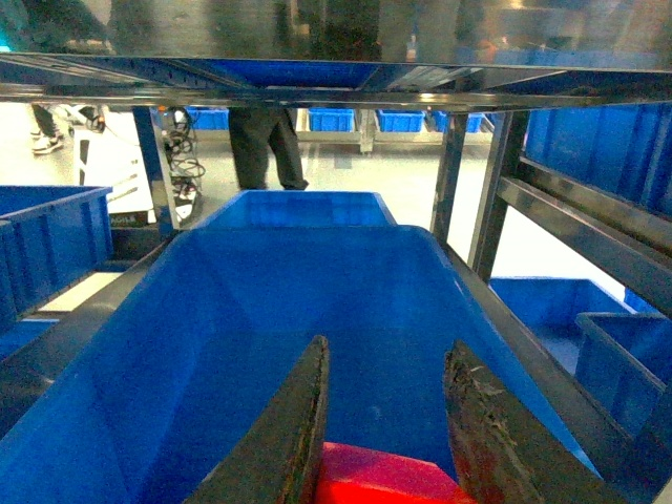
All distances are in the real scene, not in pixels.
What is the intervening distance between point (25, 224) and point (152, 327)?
490mm

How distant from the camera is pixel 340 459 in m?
0.084

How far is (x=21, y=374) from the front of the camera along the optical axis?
0.519m

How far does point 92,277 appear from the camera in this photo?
3.253ft

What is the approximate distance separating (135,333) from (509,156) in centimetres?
80.6

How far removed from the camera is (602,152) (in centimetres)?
69.1

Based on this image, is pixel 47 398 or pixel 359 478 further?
pixel 47 398

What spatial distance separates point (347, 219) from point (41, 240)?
2.049 feet

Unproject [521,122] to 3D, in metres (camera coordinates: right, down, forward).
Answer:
(0.372, -0.290, 0.875)

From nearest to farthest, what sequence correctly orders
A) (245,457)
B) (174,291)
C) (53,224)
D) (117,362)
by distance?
(245,457) → (117,362) → (174,291) → (53,224)

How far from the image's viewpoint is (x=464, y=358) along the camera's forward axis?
0.089 m

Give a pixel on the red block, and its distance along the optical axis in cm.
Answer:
(382, 479), 7.6 cm

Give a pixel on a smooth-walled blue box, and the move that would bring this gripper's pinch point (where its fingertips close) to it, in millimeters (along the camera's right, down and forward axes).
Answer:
[210, 314], offset (-190, 50, 480)

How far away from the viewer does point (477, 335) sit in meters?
0.362

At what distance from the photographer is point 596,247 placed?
0.617 m

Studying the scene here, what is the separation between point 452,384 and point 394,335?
53.0 cm

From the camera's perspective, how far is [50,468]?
0.852ft

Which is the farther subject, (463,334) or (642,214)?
(642,214)

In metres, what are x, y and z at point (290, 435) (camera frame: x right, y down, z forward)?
(-0.009, 0.029, 0.069)
